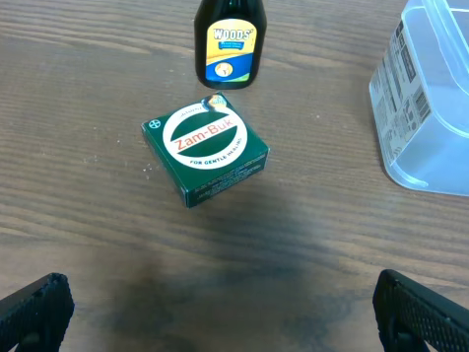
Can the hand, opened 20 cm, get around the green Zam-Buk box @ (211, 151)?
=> yep
